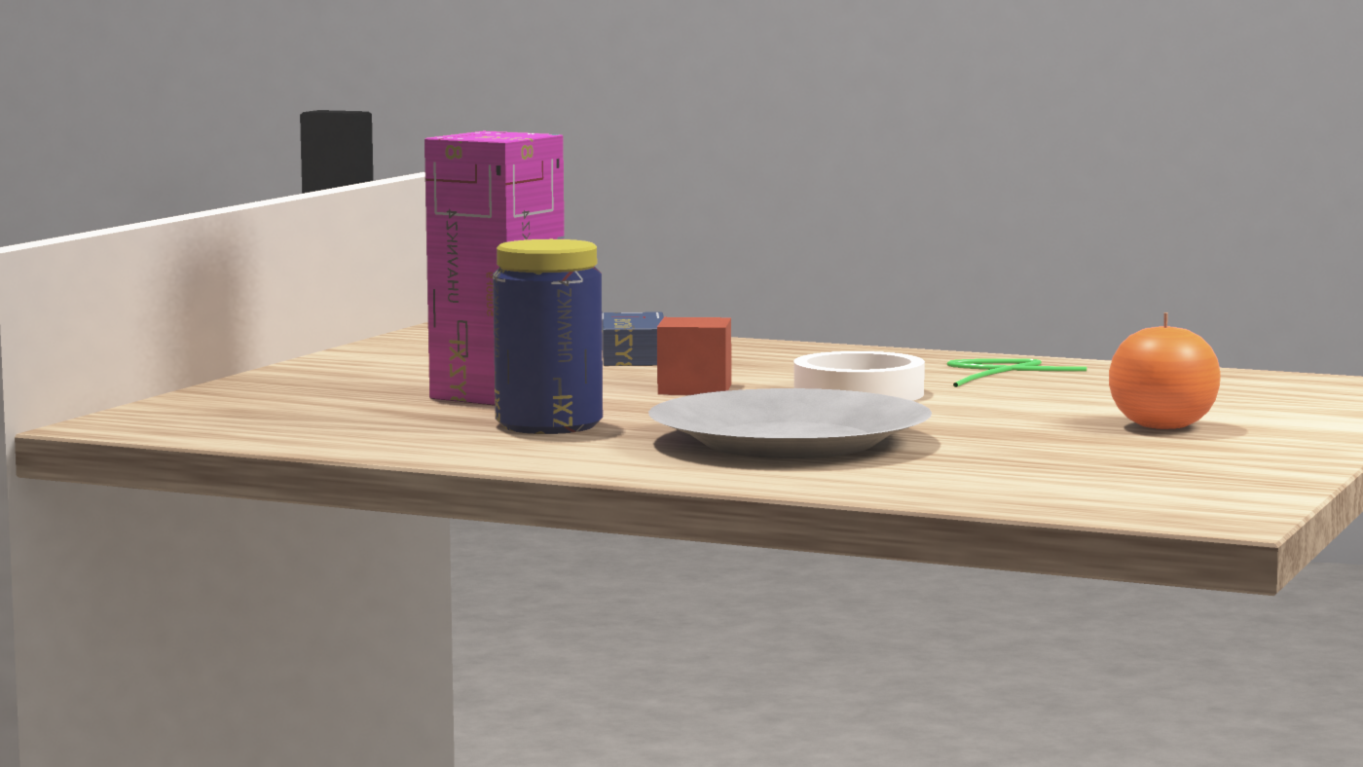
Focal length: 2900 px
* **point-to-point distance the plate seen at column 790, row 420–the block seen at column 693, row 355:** 0.5 feet
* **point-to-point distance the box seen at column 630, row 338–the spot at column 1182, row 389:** 1.6 feet
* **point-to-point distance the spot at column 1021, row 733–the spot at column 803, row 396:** 7.3 feet
